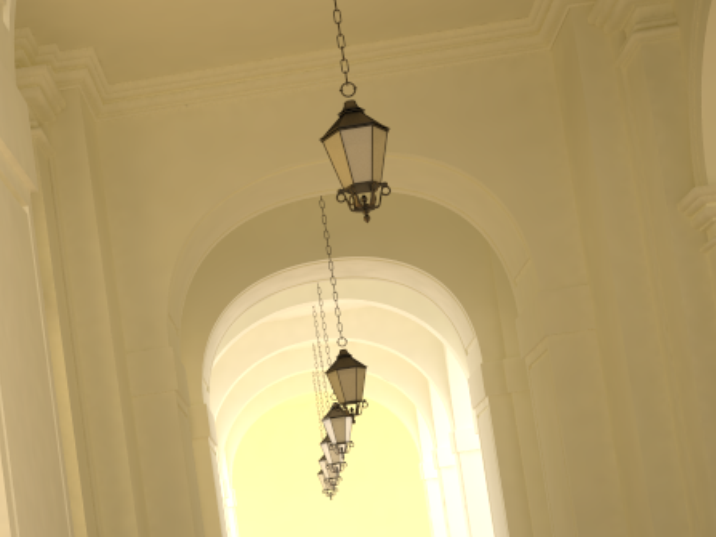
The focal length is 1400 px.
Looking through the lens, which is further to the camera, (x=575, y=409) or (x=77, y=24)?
(x=575, y=409)

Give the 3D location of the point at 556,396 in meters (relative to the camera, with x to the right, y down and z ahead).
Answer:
(1.88, 1.23, 13.60)

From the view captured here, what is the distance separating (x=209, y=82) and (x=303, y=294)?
9.91 meters

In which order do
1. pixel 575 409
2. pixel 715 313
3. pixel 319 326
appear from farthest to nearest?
pixel 319 326
pixel 575 409
pixel 715 313

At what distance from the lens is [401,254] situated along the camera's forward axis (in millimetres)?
18460

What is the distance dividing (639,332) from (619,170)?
4.77 ft

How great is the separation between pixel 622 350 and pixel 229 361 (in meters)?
15.3

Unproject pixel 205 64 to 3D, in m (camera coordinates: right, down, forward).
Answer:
(-1.48, -1.93, 13.84)

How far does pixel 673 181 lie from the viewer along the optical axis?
12211 millimetres

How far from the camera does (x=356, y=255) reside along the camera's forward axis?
1844 cm

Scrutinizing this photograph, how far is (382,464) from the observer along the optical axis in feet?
131

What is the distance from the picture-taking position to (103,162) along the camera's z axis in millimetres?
13934

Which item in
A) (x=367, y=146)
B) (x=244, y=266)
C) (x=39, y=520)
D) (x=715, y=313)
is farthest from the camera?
(x=244, y=266)

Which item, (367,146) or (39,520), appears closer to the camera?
(39,520)

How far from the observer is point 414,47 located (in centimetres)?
1411

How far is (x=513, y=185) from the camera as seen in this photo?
552 inches

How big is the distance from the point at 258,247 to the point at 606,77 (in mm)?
6420

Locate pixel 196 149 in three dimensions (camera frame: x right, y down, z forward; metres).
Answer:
(-1.59, -1.15, 13.99)

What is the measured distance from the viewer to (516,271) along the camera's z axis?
14757 mm

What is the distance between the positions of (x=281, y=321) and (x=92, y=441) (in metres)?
15.1

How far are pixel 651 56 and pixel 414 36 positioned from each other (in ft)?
8.39

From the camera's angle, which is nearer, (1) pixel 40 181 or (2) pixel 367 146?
(2) pixel 367 146

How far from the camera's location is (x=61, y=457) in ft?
20.4
